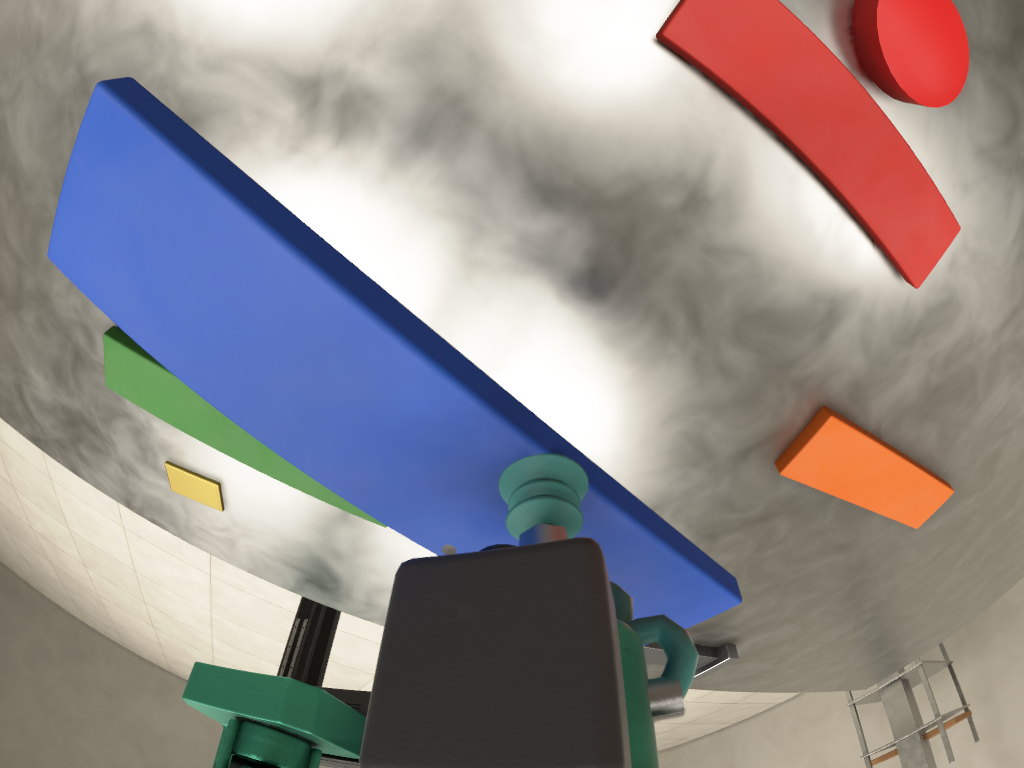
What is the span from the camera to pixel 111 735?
2.731 metres

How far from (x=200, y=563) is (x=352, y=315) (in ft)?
8.928

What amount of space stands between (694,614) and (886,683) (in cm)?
305.0

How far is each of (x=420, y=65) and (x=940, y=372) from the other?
0.413 meters

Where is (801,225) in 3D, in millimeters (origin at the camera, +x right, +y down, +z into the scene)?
(159, -87, 216)

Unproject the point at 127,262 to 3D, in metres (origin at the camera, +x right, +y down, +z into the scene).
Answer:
(-0.100, -0.032, 0.091)

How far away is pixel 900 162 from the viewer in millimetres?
174

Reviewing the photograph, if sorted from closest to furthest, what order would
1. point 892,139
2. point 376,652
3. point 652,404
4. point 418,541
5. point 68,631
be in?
1. point 418,541
2. point 892,139
3. point 652,404
4. point 376,652
5. point 68,631

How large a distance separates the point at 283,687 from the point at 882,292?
3.064ft

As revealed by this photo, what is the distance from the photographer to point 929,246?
0.198 m

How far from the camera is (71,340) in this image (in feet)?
0.879

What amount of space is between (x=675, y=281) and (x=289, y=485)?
0.298 meters

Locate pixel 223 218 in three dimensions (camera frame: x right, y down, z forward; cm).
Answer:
(-6.4, -3.7, 8.6)

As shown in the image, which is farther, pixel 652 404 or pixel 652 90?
pixel 652 404

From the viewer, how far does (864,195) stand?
18.8 cm

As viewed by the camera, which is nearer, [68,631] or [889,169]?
[889,169]

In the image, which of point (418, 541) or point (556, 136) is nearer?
point (418, 541)

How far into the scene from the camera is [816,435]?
0.282 m

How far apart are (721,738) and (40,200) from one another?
5895 mm

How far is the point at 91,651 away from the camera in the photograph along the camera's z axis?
3.252 metres

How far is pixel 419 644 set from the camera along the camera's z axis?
5.4cm

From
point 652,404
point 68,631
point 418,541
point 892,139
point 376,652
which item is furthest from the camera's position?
point 68,631

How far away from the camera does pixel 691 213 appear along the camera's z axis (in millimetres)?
218
